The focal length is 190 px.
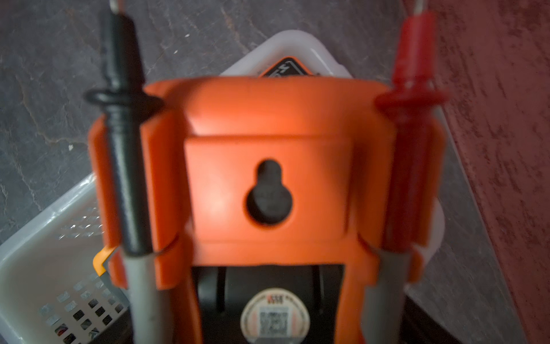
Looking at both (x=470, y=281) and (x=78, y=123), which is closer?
(x=78, y=123)

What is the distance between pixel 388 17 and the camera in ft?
1.100

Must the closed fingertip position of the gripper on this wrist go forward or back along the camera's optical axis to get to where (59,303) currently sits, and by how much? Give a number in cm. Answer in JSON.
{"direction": "forward", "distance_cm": 7.5}

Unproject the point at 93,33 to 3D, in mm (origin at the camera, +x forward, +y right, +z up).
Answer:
(265, -247, 173)

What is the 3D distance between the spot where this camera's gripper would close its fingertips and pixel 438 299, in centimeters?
37.7

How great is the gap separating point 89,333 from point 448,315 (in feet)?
1.582

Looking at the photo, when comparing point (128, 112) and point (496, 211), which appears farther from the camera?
point (496, 211)

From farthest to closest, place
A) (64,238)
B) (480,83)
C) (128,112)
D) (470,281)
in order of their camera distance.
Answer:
(470,281), (480,83), (64,238), (128,112)

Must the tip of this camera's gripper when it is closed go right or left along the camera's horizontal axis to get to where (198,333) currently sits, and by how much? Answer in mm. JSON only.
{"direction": "left", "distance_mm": 23}

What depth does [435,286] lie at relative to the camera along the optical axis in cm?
31.4

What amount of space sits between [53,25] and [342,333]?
437mm

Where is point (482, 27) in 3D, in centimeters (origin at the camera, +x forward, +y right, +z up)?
(27.6, 30.4, 18.9)

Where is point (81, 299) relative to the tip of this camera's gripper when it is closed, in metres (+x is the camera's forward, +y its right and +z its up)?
(0.089, -0.184, -0.067)

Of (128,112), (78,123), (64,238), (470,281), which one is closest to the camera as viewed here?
(128,112)

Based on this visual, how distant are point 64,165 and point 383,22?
0.525 meters

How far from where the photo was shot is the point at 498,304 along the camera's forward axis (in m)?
0.328

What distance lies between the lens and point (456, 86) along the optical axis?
1.079 ft

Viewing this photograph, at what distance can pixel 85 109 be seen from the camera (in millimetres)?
258

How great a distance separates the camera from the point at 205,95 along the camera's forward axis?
2.04 inches

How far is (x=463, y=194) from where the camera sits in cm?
33.3

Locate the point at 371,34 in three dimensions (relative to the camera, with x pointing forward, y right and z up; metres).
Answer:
(0.328, 0.171, 0.212)

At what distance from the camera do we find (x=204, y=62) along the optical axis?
28.4cm

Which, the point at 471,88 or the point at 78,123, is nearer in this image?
the point at 78,123

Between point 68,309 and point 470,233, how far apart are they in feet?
1.796

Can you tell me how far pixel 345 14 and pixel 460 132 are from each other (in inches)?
11.07

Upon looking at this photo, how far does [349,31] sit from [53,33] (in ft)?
1.413

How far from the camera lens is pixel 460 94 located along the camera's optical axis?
1.078 ft
